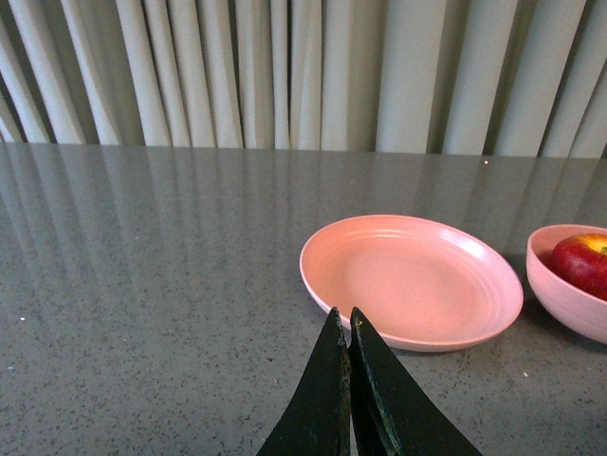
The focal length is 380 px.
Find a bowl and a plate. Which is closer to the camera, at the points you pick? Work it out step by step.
Bowl: pixel (564, 294), depth ≈ 28.3 cm
Plate: pixel (408, 280), depth ≈ 36.9 cm
Depths: 28.3 < 36.9
Closer: bowl
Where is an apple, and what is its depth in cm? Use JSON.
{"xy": [584, 262], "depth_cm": 30.6}
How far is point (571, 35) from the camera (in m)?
0.616
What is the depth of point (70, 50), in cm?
66.0
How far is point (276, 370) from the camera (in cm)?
27.5
